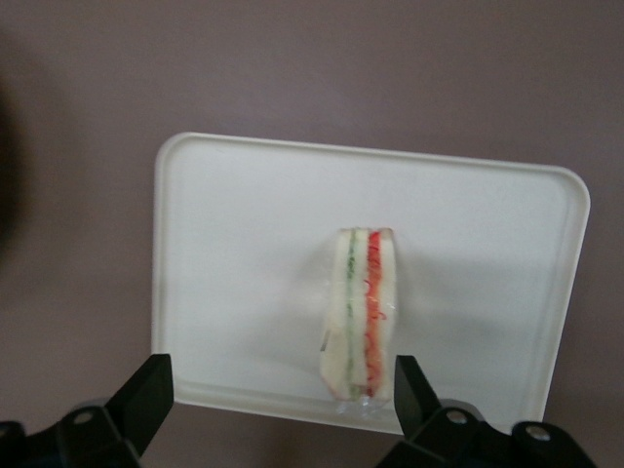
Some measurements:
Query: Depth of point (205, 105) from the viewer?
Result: 13 inches
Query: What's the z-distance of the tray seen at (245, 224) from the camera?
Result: 14 inches
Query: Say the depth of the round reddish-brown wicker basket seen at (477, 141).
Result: I can't tell, because I don't see any round reddish-brown wicker basket.
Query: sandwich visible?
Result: yes
